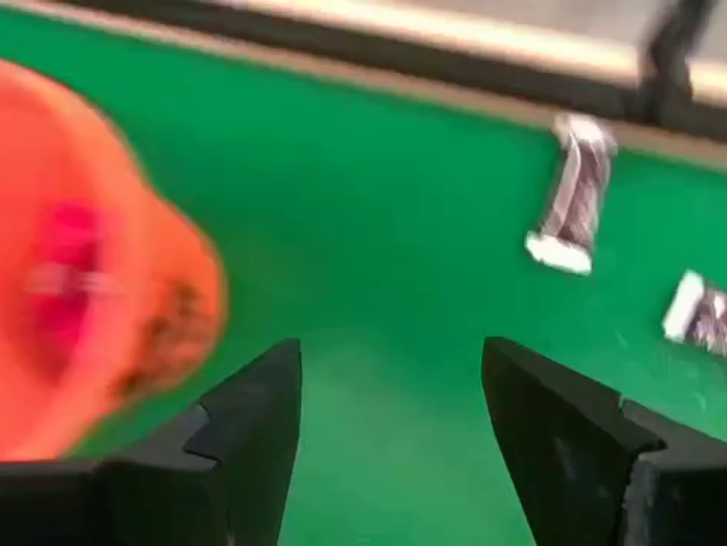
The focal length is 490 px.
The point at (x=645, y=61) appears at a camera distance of 10.5 inches.
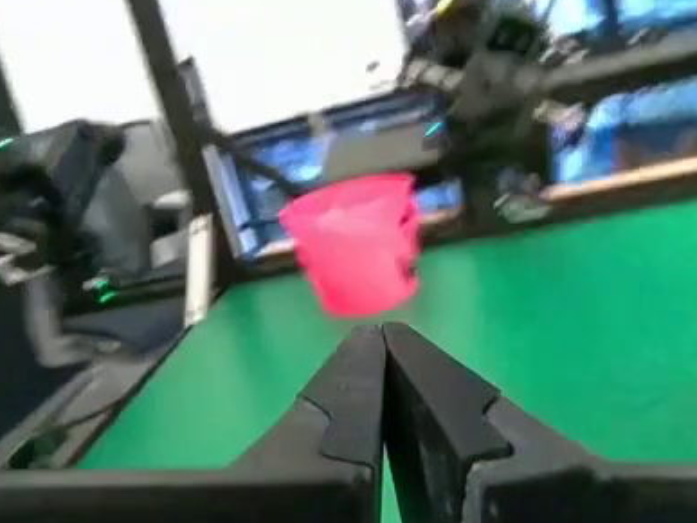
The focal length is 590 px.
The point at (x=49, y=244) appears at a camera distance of 32.6 inches.
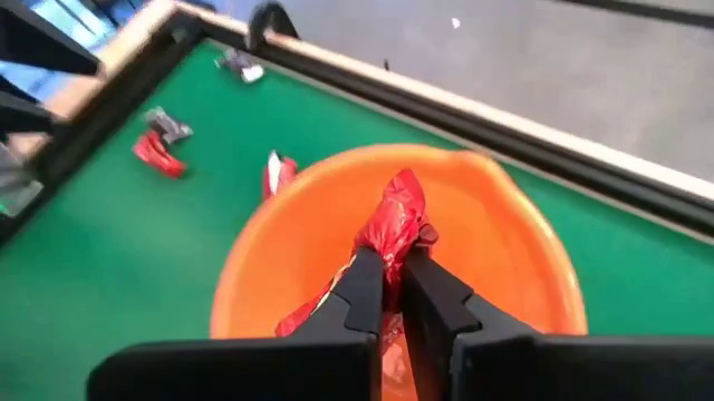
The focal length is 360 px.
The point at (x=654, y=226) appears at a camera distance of 10.6 inches.
